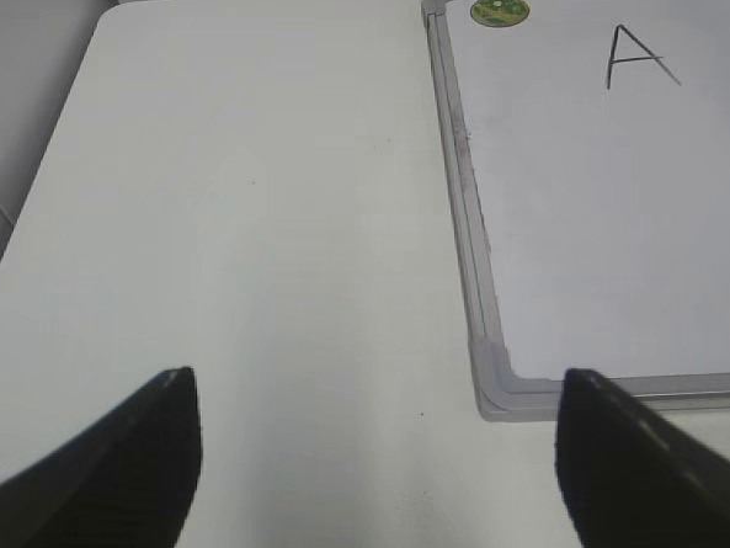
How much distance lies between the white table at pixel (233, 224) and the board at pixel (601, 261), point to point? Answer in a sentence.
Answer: The board at pixel (601, 261) lies at a distance from the white table at pixel (233, 224) of about 26.2 cm.
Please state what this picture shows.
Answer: The picture shows a grey-framed whiteboard marked with a letter A on a pale table, viewed from above two dark gripper fingers.
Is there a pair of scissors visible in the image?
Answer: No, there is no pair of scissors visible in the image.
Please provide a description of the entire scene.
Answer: The view shows a pale, smooth tabletop with a grey-framed whiteboard lying on its right side. The whiteboard bears a dark handwritten letter A, and a small green and yellow item is visible near its upper left corner. Two dark gripper fingers appear at the lower edge of the image.
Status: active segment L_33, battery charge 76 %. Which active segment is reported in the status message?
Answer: The reported active segment is L_33.
